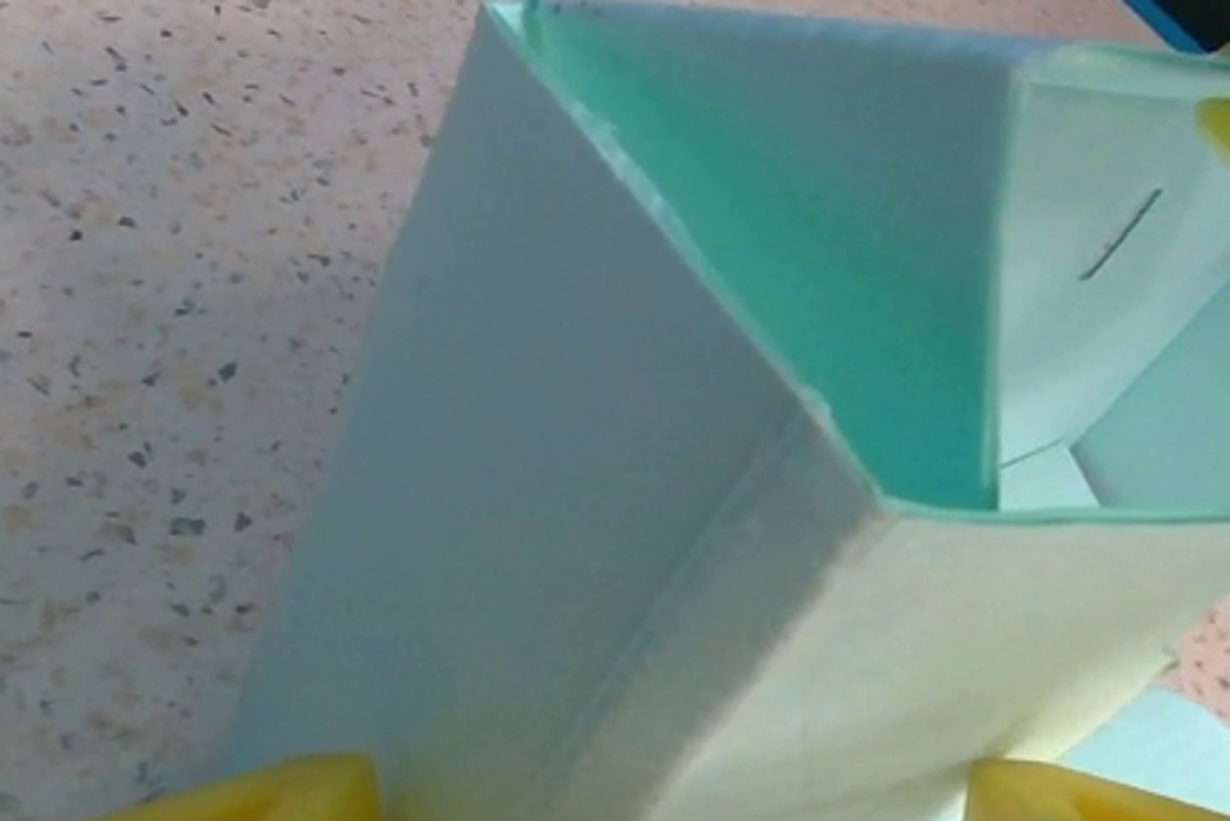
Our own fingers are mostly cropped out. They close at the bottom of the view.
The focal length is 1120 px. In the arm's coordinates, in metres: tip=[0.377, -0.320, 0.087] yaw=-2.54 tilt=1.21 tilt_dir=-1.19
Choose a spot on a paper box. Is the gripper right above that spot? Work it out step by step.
Paper box: pixel (687, 293)
Spot straight below the gripper: (672, 813)
Offset right in the image ≈ -0.023 m
Offset up in the image ≈ 0.014 m
Image right, in the arm's axes = (cos(yaw), sin(yaw)) = (cos(-2.54), sin(-2.54)) = (-0.824, -0.566)
Image up, in the arm's axes = (-sin(yaw), cos(yaw)) = (0.566, -0.824)
Move = offset right × image right + offset up × image up = -0.023 × (-0.824, -0.566) + 0.014 × (0.566, -0.824) = (0.027, 0.001) m
New position = tip + move = (0.377, -0.320) + (0.027, 0.001) = (0.404, -0.319) m
Distance to move = √(0.027² + 0.001²) = 0.027 m
Lined up (within 0.02 m)? 0.027 ≥ 0.02, so no
